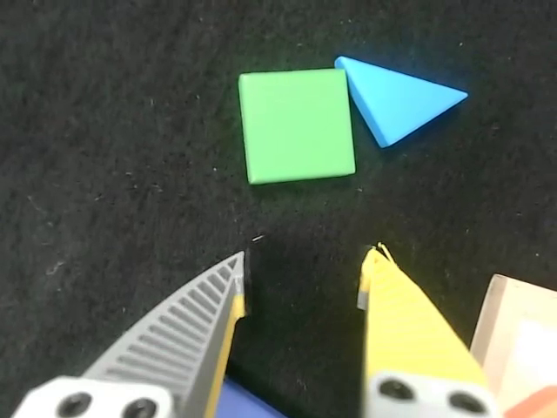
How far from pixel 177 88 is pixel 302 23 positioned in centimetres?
5.0

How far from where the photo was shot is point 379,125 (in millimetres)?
138

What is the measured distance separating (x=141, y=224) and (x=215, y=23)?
74 mm

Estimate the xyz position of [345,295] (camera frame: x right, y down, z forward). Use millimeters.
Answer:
(28, 33, 145)

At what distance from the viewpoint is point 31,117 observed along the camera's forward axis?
13.0 cm

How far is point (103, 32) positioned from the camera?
0.437 feet

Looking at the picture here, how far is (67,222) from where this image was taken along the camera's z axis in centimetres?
13.2

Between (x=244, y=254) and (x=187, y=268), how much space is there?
0.066ft

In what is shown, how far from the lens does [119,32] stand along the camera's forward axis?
0.440ft

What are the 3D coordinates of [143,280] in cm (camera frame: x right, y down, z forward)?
(-4.3, 2.6, 13.5)

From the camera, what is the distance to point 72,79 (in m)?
0.132

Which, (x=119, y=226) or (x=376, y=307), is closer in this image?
(x=376, y=307)

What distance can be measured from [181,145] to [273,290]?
0.198 feet

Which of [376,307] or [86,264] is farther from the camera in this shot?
[86,264]

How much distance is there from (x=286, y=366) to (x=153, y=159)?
8.6cm

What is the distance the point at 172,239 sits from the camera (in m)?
0.137

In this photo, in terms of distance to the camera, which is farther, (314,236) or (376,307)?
(314,236)

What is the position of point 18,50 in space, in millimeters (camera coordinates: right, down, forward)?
(-82, -51, 130)

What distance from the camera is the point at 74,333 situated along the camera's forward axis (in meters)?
0.132

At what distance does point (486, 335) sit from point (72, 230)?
0.496 ft

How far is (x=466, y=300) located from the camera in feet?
0.495
